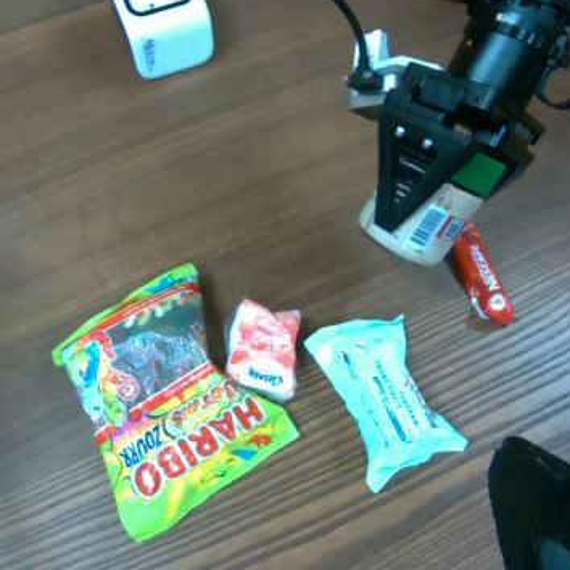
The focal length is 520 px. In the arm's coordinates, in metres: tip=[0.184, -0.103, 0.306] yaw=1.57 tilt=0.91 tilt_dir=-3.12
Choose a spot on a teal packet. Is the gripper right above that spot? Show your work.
Teal packet: pixel (358, 346)
Going straight down, the gripper lands at: (242, 519)
Error right in the picture ≈ 0.089 m
Error up in the picture ≈ 0.121 m
Picture right, in the arm's axes = (cos(yaw), sin(yaw)) = (cos(1.57), sin(1.57)) = (0.001, 1.000)
Picture up, in the arm's axes = (-sin(yaw), cos(yaw)) = (-1.000, 0.001)
Move = error right × picture right + error up × picture up = 0.089 × (0.001, 1.000) + 0.121 × (-1.000, 0.001) = (-0.121, 0.089) m
New position = tip + move = (0.184, -0.103) + (-0.121, 0.089) = (0.063, -0.014) m
Length of the move = √((-0.121)² + 0.089²) = 0.150 m
Lined up (within 0.02 m)? 0.150 ≥ 0.02, so no
